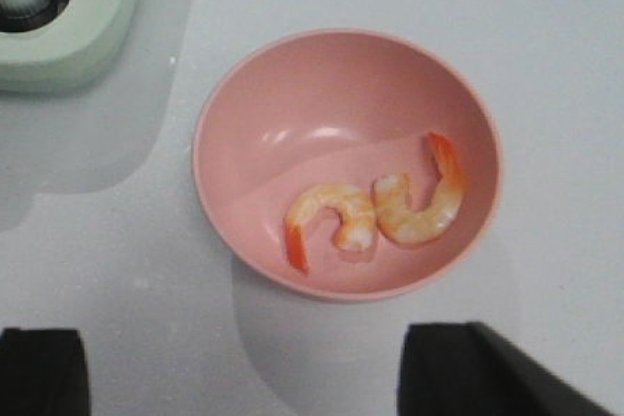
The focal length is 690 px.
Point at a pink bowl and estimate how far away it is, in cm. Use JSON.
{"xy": [332, 104], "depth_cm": 36.1}
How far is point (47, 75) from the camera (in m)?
0.347
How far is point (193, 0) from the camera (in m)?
0.422
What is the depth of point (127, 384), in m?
0.327
